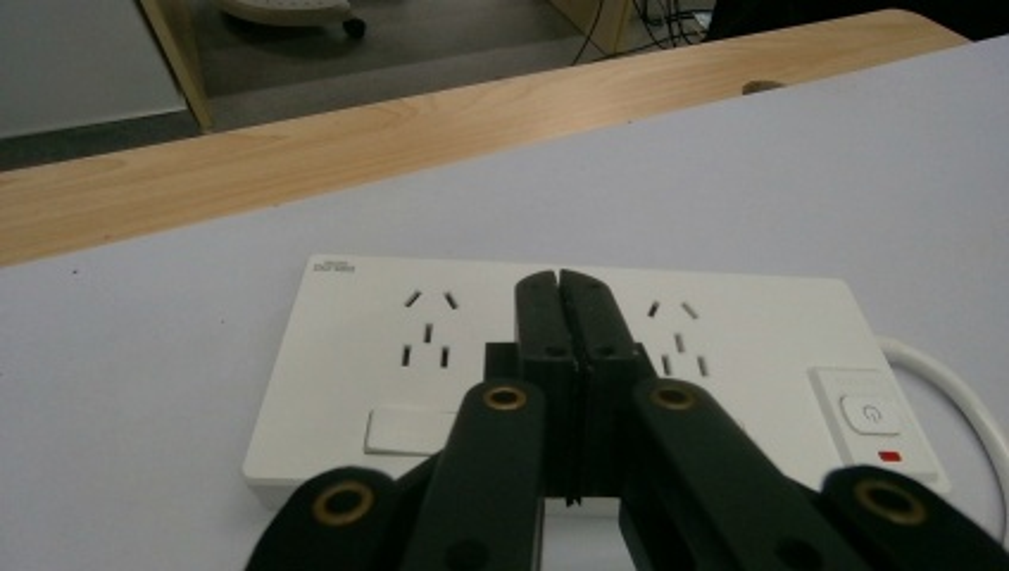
(1) For my lab report, what is the width of the power button seen at <869, 410>? Answer in cm. Tell me briefly.
Solution: Just about 1.8cm.
